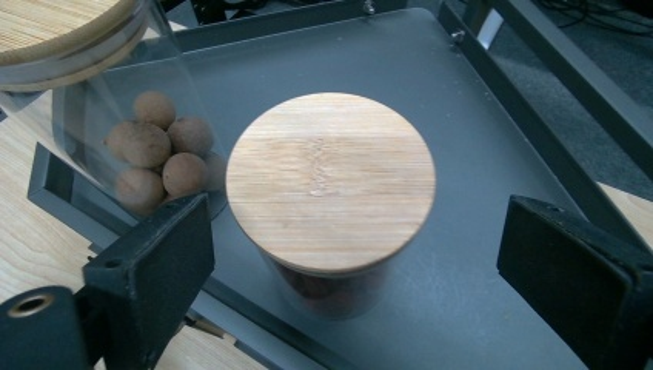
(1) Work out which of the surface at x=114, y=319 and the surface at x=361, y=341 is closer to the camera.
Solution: Closer: the surface at x=114, y=319
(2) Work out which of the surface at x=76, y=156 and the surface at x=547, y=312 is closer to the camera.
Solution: Closer: the surface at x=547, y=312
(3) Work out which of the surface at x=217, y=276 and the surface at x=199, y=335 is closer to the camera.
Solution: Closer: the surface at x=217, y=276
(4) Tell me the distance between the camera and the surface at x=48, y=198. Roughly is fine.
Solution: 182 mm, roughly.
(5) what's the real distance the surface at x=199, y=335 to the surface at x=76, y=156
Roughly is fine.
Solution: Best guess: 203 mm.
